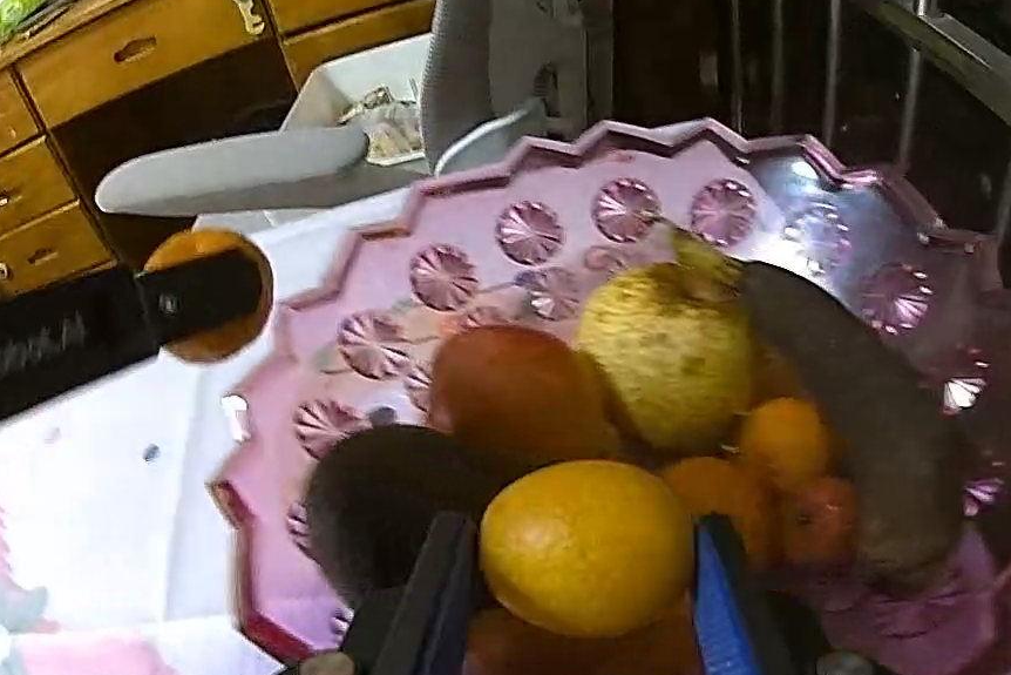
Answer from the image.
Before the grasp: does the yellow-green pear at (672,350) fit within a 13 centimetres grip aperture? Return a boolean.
true

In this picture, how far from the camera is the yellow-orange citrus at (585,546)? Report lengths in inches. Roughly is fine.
4 inches

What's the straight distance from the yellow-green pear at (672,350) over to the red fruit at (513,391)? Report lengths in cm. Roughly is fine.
5 centimetres

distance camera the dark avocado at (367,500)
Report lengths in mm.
179 millimetres

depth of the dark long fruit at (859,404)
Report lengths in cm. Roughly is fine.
22 centimetres

